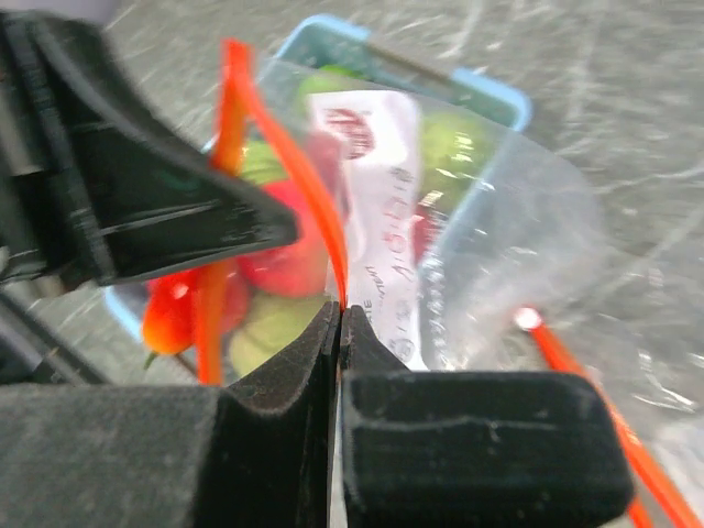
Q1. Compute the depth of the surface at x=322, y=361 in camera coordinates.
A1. approx. 9.3 centimeters

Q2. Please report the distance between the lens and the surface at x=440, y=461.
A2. approx. 3.0 centimeters

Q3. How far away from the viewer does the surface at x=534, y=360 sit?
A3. approx. 31.6 centimeters

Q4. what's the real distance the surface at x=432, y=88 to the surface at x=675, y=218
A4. approx. 20.5 centimeters

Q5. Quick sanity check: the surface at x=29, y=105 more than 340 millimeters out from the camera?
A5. nope

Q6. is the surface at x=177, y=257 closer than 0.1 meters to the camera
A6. nope

